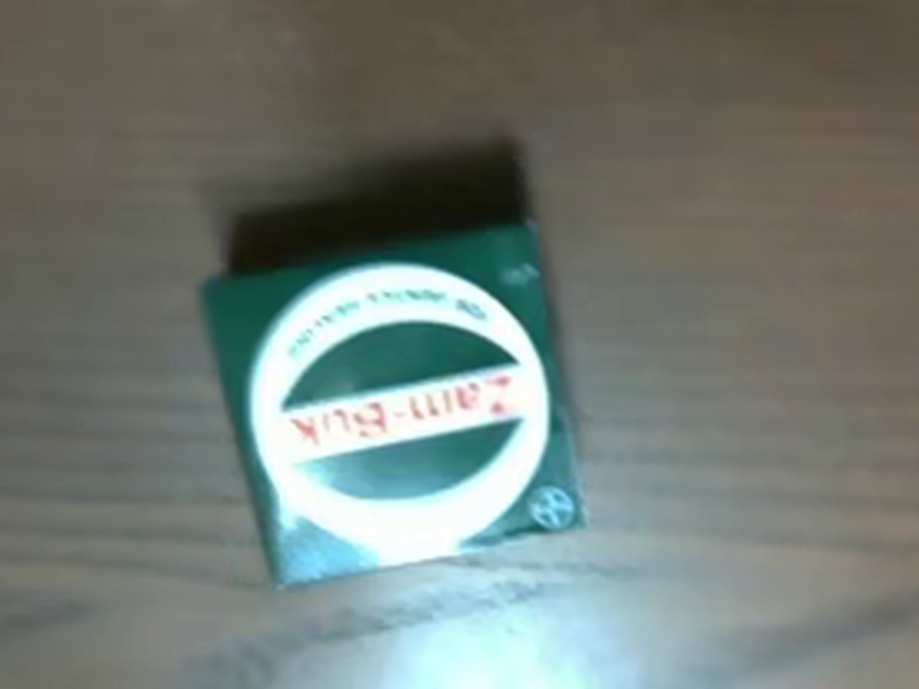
**Question:** Can you tell how far the small green box near (x=387, y=361) is from the camera?
**Answer:** 7.8in

**Question:** Planning a pinch grasp: is the small green box near (x=387, y=361) narrower than the 1in finger gap? Return a boolean.
**Answer:** False

